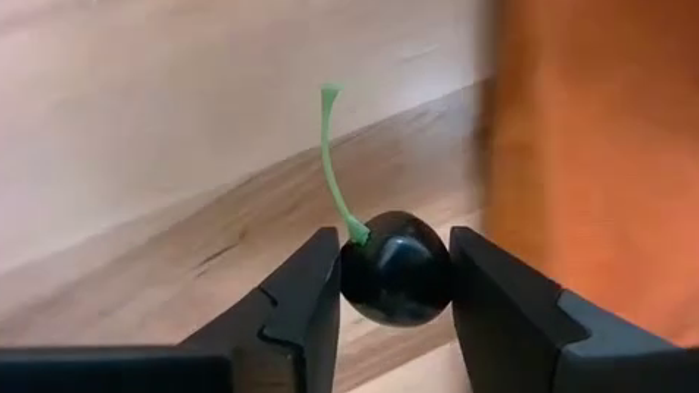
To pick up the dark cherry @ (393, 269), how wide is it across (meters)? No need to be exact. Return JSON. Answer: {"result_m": 0.02}
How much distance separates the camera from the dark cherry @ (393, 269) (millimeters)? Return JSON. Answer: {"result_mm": 97}
